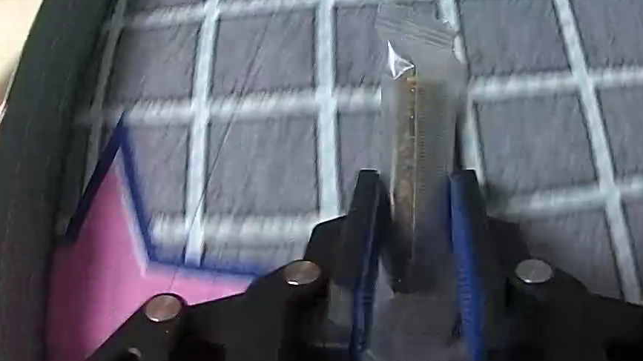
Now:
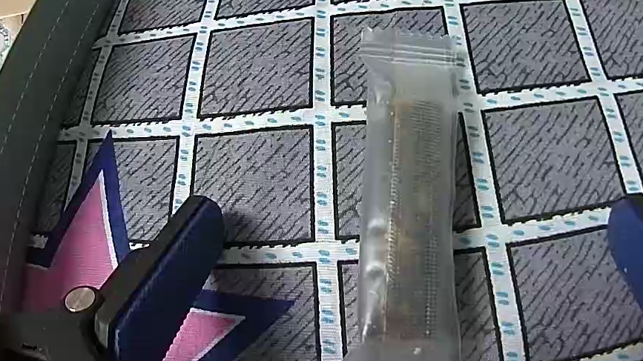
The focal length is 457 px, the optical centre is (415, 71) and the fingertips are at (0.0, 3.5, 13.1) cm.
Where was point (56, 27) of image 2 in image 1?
[66, 17]
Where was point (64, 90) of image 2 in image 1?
[74, 76]
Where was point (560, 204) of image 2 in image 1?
[539, 187]
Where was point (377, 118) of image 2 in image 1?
[390, 96]
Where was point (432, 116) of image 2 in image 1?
[440, 96]
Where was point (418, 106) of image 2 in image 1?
[427, 84]
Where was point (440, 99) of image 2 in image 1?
[445, 79]
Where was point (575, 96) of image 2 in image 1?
[557, 90]
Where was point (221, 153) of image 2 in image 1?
[232, 137]
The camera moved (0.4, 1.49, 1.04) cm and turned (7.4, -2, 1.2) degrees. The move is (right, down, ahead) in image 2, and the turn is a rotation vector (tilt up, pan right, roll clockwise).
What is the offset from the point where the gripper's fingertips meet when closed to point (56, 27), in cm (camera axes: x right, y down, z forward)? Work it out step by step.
Match in image 1: (66, 17)
Lens distortion: large, but it mostly cancels out here
With the camera's turn undone = (66, 17) rotated by (-7.4, 2, -1.2) degrees = (92, 84)
Shift in y = 84 - 27 = 57 px
Pixels from centre = 84 - 71 = 13 px
Depth = (focal length * move down - pixels from centre * move ahead) / shift = (457 * 1.49 - 13 * 1.04) / 57 = (680.93 - 13.52) / 57 = 667.41 / 57 = 11.7 cm
Right of the camera: about -11.9 cm
Down from the camera: about -1.5 cm
Offset = (right, down, depth) - fingertips = (-11.9, -1.5, 11.7) - (0.0, 3.5, 13.1) = (-11.9, -5.0, -1.4) cm
Would closing now pinch that exact spot? no
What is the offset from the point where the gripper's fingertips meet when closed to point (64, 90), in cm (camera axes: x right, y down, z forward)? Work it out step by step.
Match in image 1: (74, 76)
Lens distortion: large, but it mostly cancels out here
With the camera's turn undone = (74, 76) rotated by (-7.4, 2, -1.2) degrees = (96, 141)
Shift in y = 141 - 90 = 51 px
Pixels from centre = 141 - 71 = 70 px
Depth = (focal length * move down - pixels from centre * move ahead) / shift = (457 * 1.49 - 70 * 1.04) / 51 = (680.93 - 72.8) / 51 = 608.13 / 51 = 11.9 cm
Right of the camera: about -11.7 cm
Down from the camera: about 0.6 cm
Offset = (right, down, depth) - fingertips = (-11.7, 0.6, 11.9) - (0.0, 3.5, 13.1) = (-11.7, -2.9, -1.2) cm
Would closing now pinch that exact spot? no
